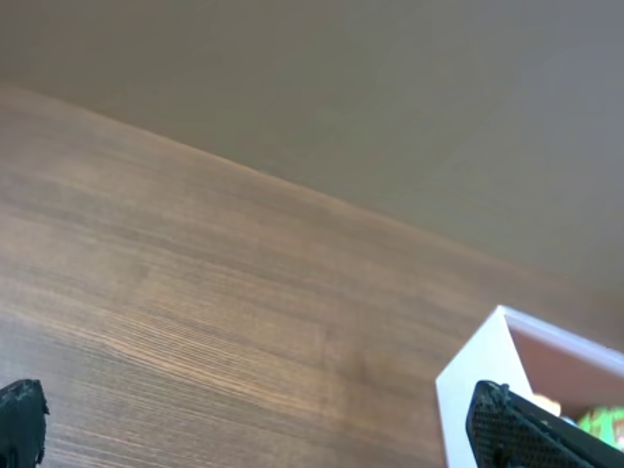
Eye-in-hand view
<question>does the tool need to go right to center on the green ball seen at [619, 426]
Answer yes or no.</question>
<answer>Yes</answer>
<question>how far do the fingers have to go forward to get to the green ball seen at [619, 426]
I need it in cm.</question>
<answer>~15.8 centimetres</answer>
